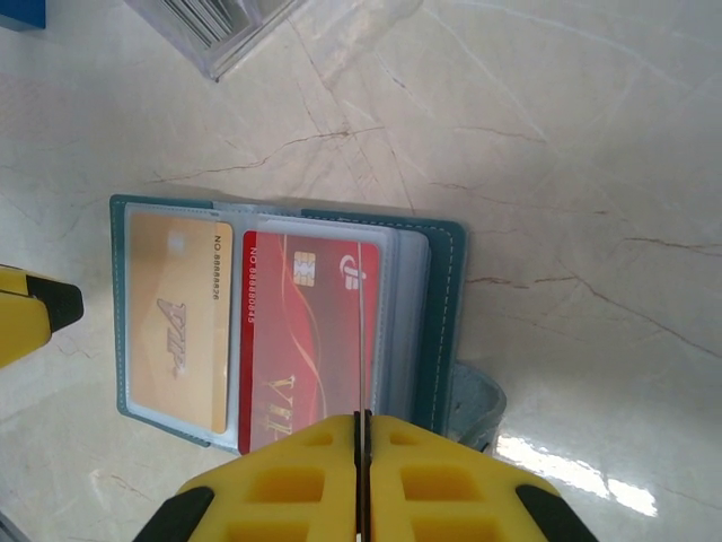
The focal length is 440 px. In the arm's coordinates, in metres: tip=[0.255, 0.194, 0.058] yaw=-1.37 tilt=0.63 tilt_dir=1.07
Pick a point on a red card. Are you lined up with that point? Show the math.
Red card: at (299, 298)
Going straight down, the gripper lands at: (436, 380)
Error right in the image ≈ -0.045 m
Error up in the image ≈ 0.023 m
Image right, in the arm's axes = (cos(yaw), sin(yaw)) = (cos(-1.37), sin(-1.37)) = (0.199, -0.980)
Image up, in the arm's axes = (-sin(yaw), cos(yaw)) = (0.980, 0.199)
Move = error right × image right + error up × image up = -0.045 × (0.199, -0.980) + 0.023 × (0.980, 0.199) = (0.014, 0.049) m
Target = tip + move = (0.255, 0.194) + (0.014, 0.049) = (0.269, 0.243) m
Distance to move = √(0.014² + 0.049²) = 0.051 m
Lined up (within 0.02 m)? 0.051 ≥ 0.02, so no
